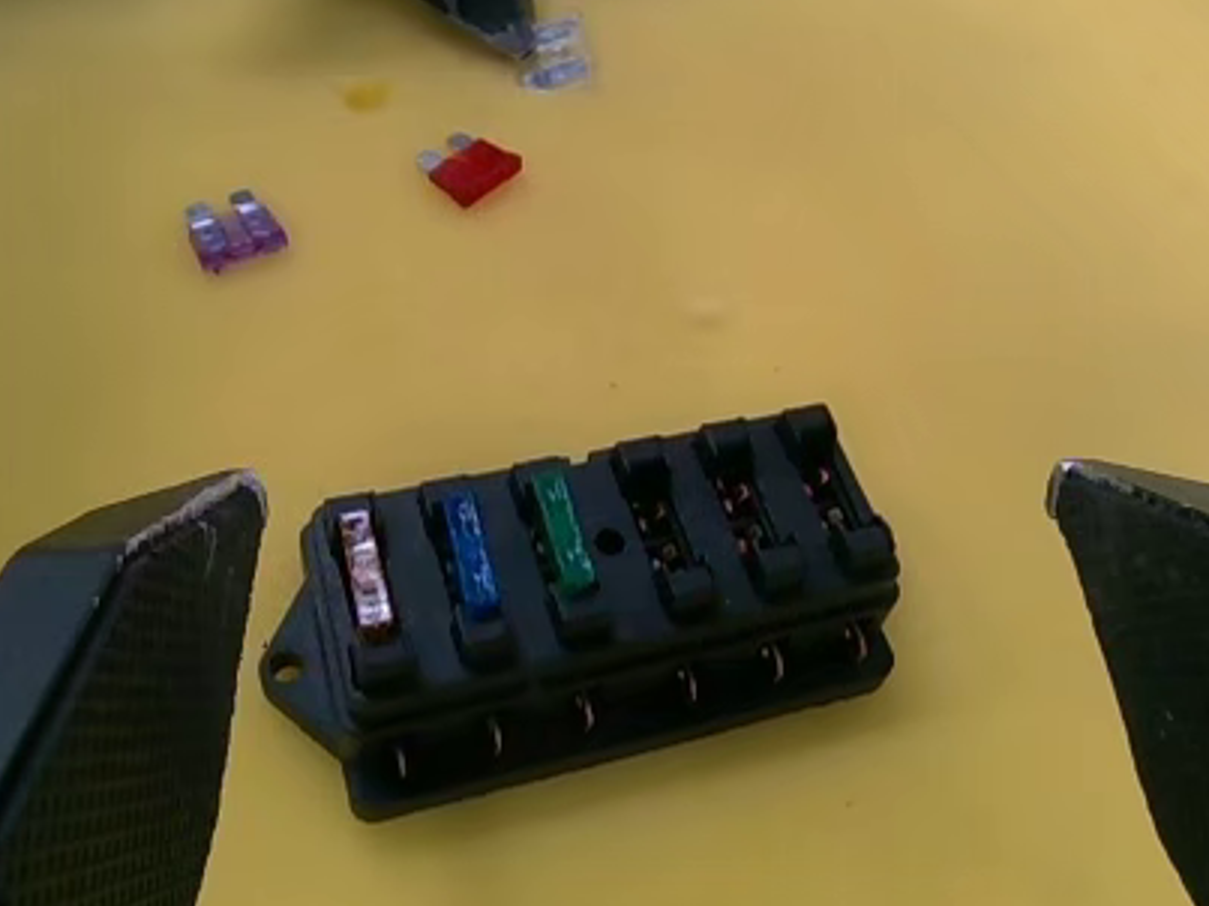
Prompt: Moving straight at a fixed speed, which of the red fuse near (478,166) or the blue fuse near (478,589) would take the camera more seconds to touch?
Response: the red fuse

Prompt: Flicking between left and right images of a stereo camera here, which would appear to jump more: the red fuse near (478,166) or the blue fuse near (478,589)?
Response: the blue fuse

